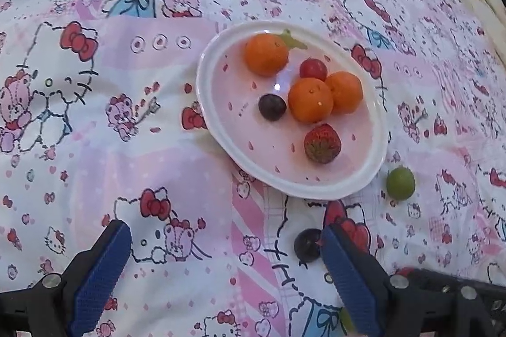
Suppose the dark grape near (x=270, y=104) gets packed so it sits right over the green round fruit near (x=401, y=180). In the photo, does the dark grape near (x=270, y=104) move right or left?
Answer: Right.
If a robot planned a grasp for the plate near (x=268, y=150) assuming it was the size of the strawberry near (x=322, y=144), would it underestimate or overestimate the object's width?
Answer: Underestimate.
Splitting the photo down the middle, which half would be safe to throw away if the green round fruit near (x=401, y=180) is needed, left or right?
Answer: Left.
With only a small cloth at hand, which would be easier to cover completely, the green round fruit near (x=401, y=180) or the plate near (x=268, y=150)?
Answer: The green round fruit.
